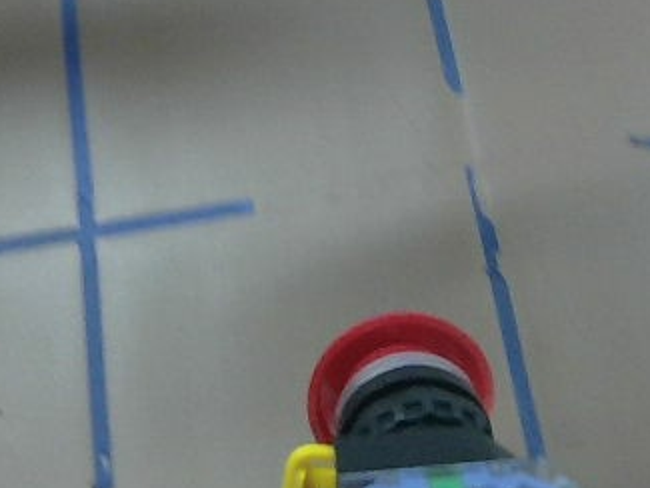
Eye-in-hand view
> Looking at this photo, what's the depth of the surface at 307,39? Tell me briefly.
Looks like 607 mm.
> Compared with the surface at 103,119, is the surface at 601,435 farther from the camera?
nope
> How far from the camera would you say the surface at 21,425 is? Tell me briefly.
Depth: 537 mm.
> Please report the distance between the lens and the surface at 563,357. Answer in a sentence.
Its depth is about 526 mm.
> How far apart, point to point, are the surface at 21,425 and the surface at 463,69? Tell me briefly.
Estimated: 343 mm.
